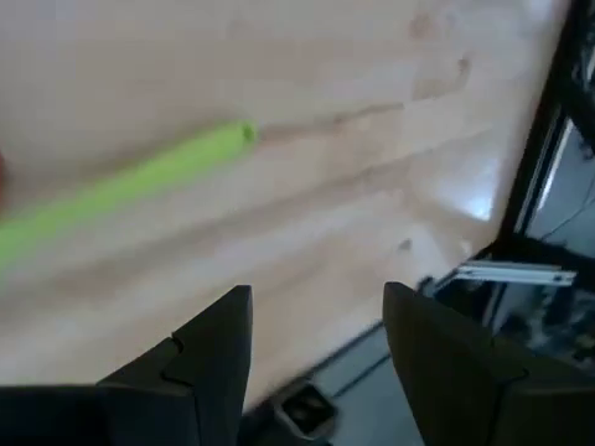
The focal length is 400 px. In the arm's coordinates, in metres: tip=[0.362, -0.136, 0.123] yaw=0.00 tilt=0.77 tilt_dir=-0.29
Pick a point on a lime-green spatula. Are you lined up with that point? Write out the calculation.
Lime-green spatula: at (63, 217)
Going straight down, the gripper lands at: (132, 176)
Offset right in the image ≈ -0.033 m
Offset up in the image ≈ -0.007 m
Image right, in the arm's axes = (cos(yaw), sin(yaw)) = (cos(0.00), sin(0.00)) = (1.000, 0.000)
Image up, in the arm's axes = (-sin(yaw), cos(yaw)) = (0.000, 1.000)
Move = offset right × image right + offset up × image up = -0.033 × (1.000, 0.000) + (-0.007) × (0.000, 1.000) = (-0.033, -0.007) m
New position = tip + move = (0.362, -0.136) + (-0.033, -0.007) = (0.329, -0.143) m
Distance to move = √((-0.033)² + (-0.007)²) = 0.034 m
Lined up (within 0.02 m)? 0.034 ≥ 0.02, so no
